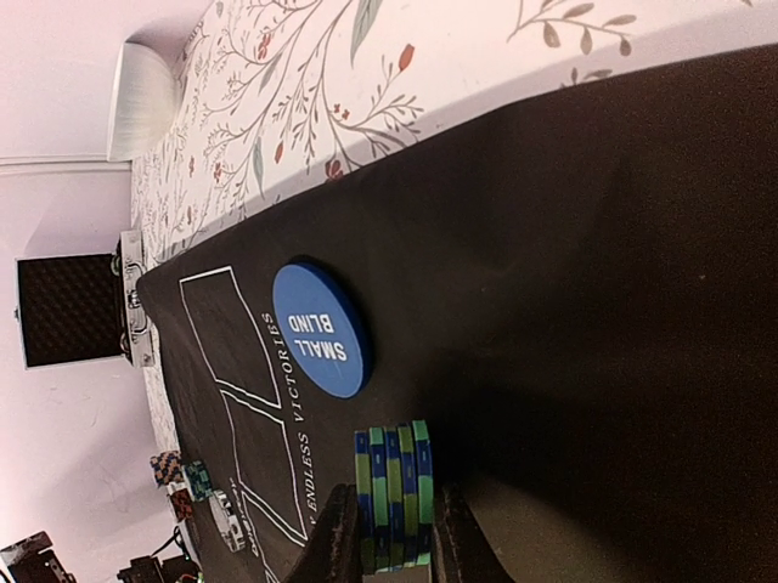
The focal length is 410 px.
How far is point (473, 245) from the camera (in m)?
0.089
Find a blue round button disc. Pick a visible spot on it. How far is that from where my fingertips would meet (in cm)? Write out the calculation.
Where the fingertips would meet: pixel (396, 500), depth ≈ 9.3 cm
Blue round button disc: pixel (320, 322), depth ≈ 13.0 cm
Forward = object depth − fingertip depth = 13.0 − 9.3 = 3.7 cm
Right of the fingertips ≈ -2.4 cm
Down from the fingertips ≈ -4.2 cm
Total distance = √(forward² + right² + down²) = √(3.7² + (-2.4)² + (-4.2)²) = 6.1 cm
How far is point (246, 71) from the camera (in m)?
0.203
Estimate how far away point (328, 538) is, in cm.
6.7
